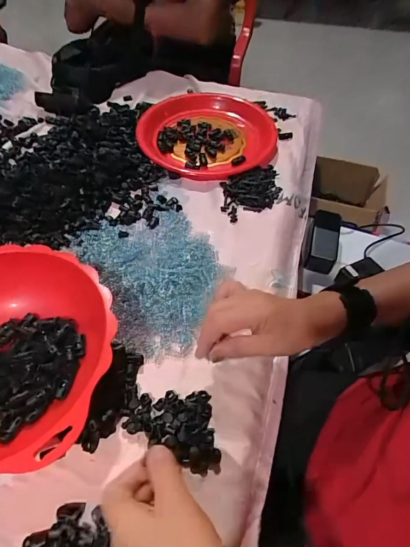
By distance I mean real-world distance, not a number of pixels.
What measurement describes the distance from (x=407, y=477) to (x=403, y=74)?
1.53 metres

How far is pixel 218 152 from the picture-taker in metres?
0.67

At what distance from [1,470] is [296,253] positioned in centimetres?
45.8

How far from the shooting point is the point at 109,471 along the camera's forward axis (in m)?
0.36

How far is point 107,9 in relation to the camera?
84.8cm

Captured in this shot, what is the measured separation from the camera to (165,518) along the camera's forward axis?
250 millimetres

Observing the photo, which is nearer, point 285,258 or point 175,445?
point 175,445

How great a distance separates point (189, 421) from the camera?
37.1 cm

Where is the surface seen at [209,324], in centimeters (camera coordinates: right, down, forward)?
(0.4, 5.1, 35.9)

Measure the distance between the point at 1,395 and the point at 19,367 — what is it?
0.03m

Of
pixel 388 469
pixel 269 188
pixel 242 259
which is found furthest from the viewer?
pixel 269 188

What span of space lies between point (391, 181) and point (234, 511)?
1.29 meters

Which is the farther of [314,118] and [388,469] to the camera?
[314,118]

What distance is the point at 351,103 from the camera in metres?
1.39

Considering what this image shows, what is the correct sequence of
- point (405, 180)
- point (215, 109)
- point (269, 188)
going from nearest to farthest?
point (269, 188) < point (215, 109) < point (405, 180)

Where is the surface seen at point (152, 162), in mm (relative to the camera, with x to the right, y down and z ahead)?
(-94, -199, 641)

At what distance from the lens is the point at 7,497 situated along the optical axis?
0.34 metres

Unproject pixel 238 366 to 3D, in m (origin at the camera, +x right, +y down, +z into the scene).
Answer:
(0.038, 0.107, 0.412)

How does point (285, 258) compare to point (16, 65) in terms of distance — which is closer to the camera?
point (285, 258)

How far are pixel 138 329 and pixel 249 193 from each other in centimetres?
29.4

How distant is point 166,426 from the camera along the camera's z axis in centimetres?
37.0

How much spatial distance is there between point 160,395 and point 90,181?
0.36 meters

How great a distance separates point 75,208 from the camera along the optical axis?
54.9 centimetres
